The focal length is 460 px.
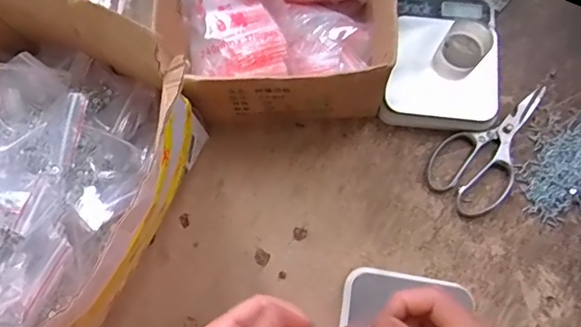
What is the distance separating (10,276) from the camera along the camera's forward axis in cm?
42.5

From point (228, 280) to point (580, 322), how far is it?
0.408m

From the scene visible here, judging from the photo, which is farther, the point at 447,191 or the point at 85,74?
the point at 447,191

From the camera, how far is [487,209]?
577 millimetres

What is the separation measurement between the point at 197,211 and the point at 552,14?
1.840ft

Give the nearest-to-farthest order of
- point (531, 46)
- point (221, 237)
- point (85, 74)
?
point (85, 74)
point (221, 237)
point (531, 46)

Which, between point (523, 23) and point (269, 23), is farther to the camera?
point (523, 23)

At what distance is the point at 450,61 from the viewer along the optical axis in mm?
595

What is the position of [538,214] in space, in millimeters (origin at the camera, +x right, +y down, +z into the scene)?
(304, 62, 576)

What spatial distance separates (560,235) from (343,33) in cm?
36.1

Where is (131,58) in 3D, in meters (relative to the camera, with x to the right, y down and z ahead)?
(-0.147, -0.097, 0.420)

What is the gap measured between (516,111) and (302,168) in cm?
28.8

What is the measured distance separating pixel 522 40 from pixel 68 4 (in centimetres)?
57.5

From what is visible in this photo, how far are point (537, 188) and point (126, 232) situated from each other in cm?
48.7

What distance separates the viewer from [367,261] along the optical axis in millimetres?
561

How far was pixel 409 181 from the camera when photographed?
591mm

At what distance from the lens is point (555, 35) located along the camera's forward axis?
2.138 feet

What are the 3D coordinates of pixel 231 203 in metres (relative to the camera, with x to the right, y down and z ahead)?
(-0.076, 0.052, 0.589)

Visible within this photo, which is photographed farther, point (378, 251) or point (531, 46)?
point (531, 46)

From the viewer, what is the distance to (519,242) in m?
0.568

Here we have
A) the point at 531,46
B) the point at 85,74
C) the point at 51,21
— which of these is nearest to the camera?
the point at 51,21

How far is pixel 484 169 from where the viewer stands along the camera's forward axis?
58.8 cm

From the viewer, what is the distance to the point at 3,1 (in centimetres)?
43.6
